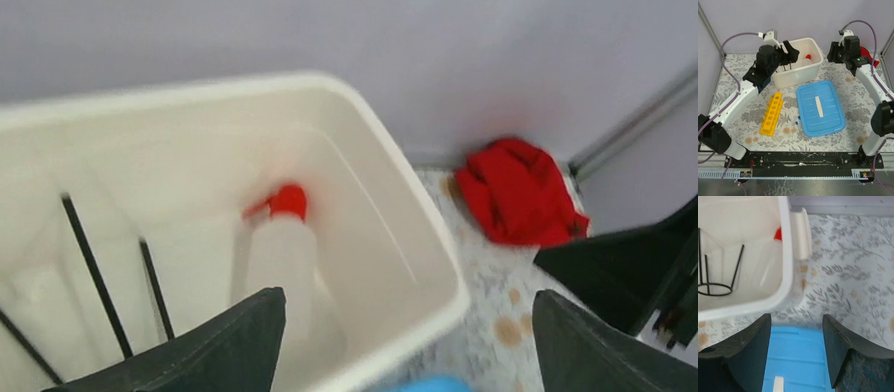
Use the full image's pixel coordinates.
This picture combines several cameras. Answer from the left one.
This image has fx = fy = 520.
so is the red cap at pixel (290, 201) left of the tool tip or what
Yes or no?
Yes
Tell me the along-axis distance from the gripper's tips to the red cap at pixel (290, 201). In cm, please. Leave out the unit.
26.6
